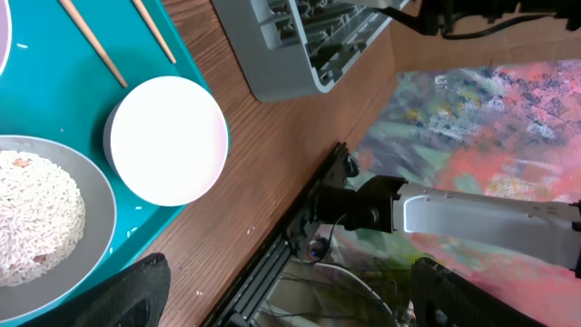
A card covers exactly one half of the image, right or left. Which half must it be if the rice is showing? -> Right
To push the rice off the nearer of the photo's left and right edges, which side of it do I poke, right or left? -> Right
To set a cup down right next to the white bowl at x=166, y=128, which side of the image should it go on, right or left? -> Left
